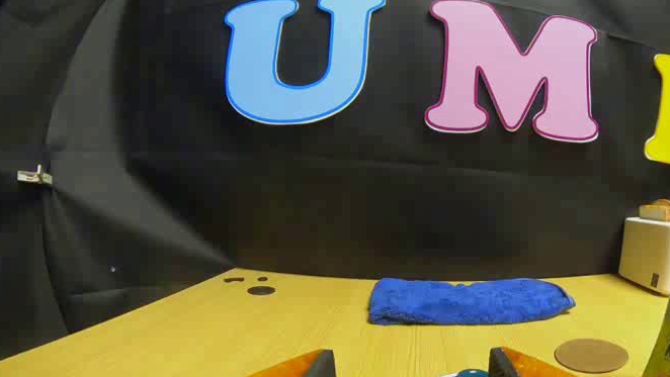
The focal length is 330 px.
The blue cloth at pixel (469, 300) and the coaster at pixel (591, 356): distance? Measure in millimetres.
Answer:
237 mm
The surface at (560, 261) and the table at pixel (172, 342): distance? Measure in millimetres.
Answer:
753 mm
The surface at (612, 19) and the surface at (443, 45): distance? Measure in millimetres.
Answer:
463 mm
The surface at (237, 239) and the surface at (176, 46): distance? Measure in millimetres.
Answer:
526 mm
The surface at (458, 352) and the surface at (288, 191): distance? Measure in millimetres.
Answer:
460 mm
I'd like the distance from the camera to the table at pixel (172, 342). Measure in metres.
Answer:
0.350 m
